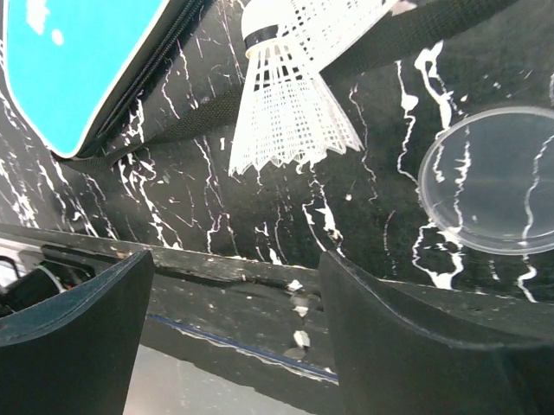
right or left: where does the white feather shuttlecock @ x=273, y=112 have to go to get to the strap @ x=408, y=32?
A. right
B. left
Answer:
A
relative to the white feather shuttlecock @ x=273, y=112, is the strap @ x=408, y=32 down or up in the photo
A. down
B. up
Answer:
B
